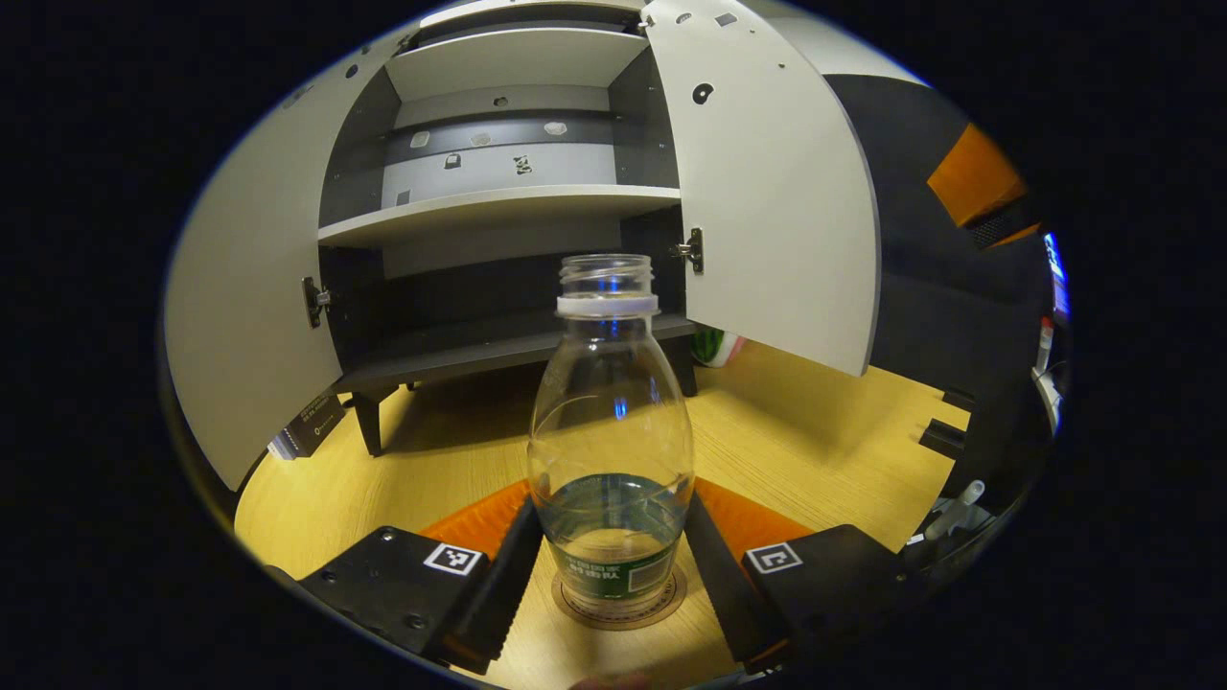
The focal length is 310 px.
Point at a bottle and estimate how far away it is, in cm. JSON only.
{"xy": [611, 447], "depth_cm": 9.0}
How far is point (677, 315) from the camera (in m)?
0.415
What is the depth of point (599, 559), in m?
0.089
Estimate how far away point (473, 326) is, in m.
0.478
